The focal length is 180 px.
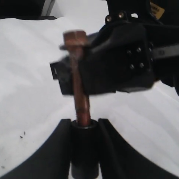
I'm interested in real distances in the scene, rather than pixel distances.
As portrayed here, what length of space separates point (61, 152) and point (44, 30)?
1.866 ft

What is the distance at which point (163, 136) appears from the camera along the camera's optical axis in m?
0.47

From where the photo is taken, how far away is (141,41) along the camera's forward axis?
0.12 m

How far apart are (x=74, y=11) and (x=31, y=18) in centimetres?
19.7

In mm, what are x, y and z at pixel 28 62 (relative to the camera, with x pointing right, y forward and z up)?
(-140, 414, 62)

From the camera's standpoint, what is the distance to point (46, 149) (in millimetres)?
80

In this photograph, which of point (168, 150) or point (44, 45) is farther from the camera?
point (44, 45)

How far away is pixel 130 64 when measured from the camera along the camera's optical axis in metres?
0.13

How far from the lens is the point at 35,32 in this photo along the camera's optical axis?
0.54m

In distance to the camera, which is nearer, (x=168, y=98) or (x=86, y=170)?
(x=86, y=170)

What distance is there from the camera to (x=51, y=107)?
0.35 metres

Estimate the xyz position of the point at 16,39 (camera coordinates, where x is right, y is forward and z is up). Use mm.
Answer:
(-186, 459, 127)

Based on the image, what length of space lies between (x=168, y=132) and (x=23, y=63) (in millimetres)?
402

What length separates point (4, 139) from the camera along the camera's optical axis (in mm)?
253

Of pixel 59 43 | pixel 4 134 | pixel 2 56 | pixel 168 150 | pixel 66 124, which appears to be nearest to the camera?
pixel 66 124

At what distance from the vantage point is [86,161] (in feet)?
0.35
